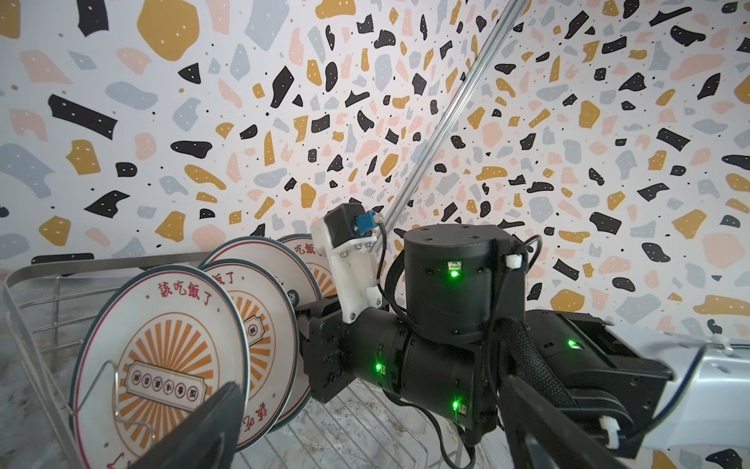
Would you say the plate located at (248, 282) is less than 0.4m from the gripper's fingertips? yep
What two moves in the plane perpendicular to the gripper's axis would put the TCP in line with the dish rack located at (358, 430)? 1.6cm to the left, then 32.3cm down
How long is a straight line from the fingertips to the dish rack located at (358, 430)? about 36.9cm
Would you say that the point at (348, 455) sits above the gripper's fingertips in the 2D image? nope
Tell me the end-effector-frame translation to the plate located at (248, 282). 13.2cm to the left, then 7.6cm down, then 18.5cm forward
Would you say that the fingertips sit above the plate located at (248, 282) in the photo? nope
